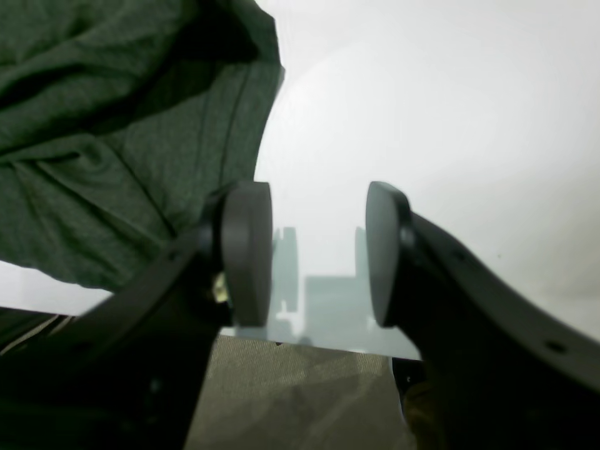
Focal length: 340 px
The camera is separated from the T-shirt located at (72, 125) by 18.9 cm.
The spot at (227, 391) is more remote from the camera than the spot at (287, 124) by 72.4 cm.
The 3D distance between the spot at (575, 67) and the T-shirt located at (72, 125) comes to 27.2 cm.
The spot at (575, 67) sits 17.4 cm from the camera.
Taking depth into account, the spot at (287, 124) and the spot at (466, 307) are 14.7 cm apart.
